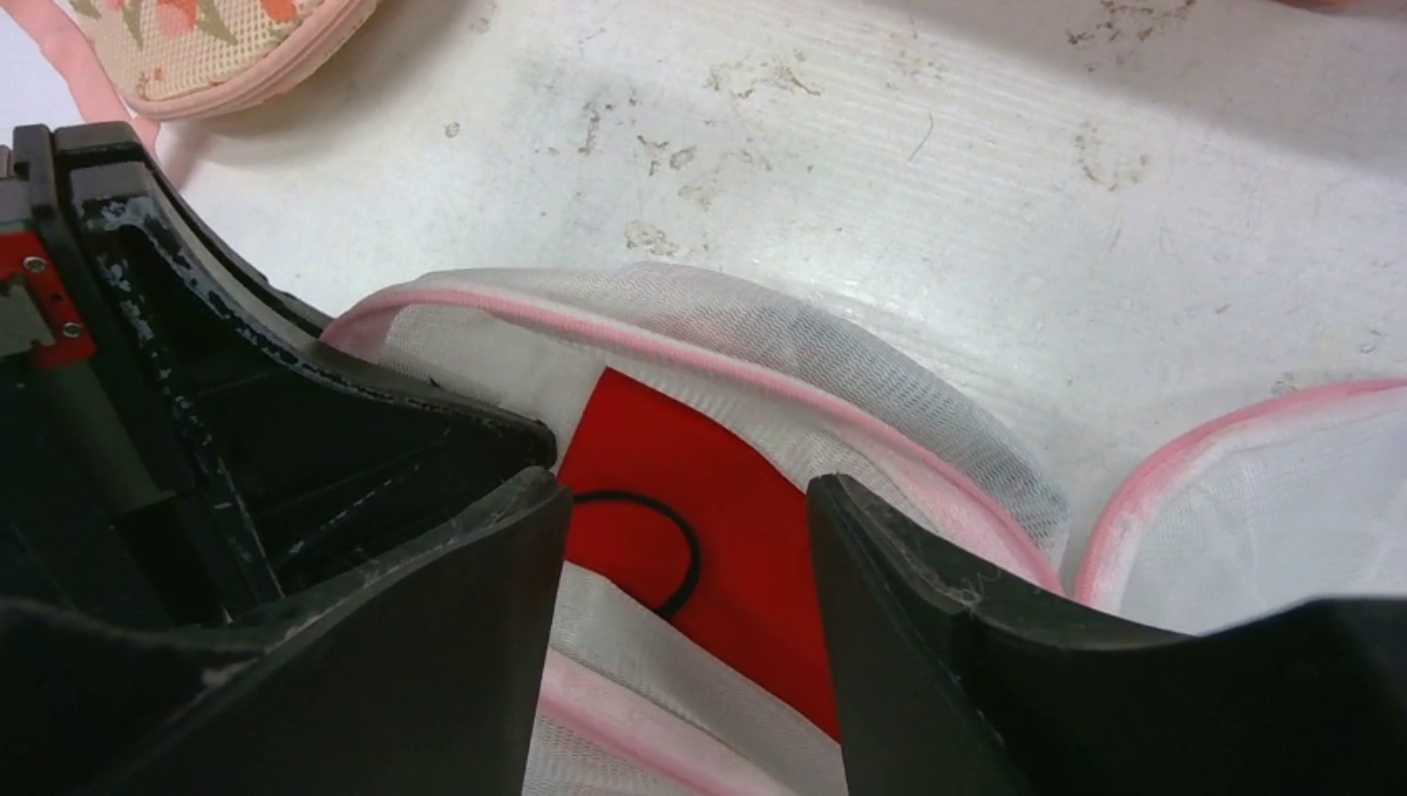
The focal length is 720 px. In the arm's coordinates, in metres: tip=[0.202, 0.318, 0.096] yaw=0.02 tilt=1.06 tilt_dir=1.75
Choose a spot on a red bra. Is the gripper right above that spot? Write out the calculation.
Red bra: at (730, 481)
Going straight down, the gripper lands at: (740, 493)
Offset right in the image: about -0.002 m
Offset up in the image: about 0.004 m
Image right, in the arm's axes = (cos(yaw), sin(yaw)) = (cos(0.02), sin(0.02)) = (1.000, 0.020)
Image up, in the arm's axes = (-sin(yaw), cos(yaw)) = (-0.020, 1.000)
Move = offset right * image right + offset up * image up = -0.002 * (1.000, 0.020) + 0.004 * (-0.020, 1.000) = (-0.002, 0.004) m
Target = tip + move = (0.202, 0.318) + (-0.002, 0.004) = (0.200, 0.322) m
Distance to move = sqrt((-0.002)^2 + 0.004^2) = 0.004 m
Lined up (within 0.02 m)? 0.004 < 0.02, so yes
